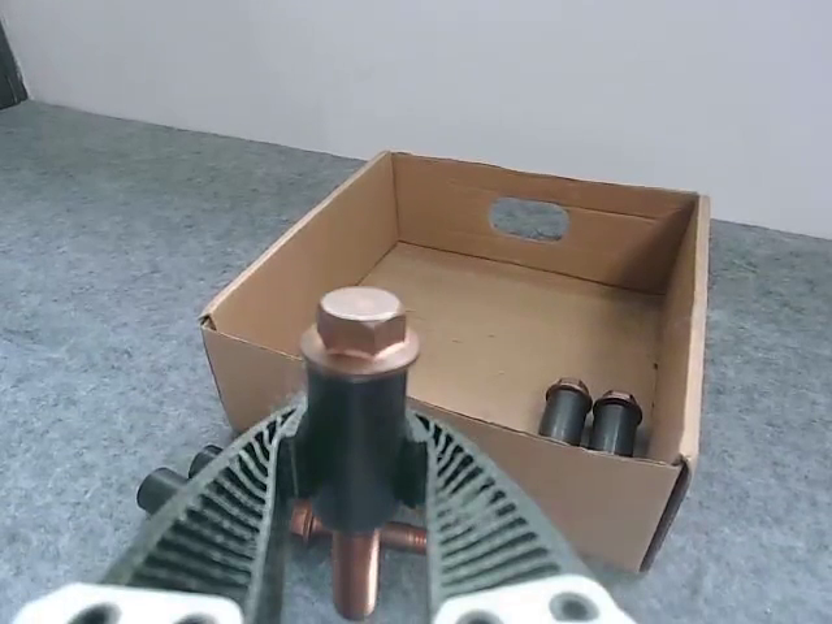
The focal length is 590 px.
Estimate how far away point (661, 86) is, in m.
0.38
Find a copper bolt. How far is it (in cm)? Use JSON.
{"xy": [354, 549], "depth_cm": 12.2}
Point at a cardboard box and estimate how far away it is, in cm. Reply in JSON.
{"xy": [599, 306], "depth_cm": 33.6}
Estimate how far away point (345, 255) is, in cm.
33.4
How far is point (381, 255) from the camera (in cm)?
37.9
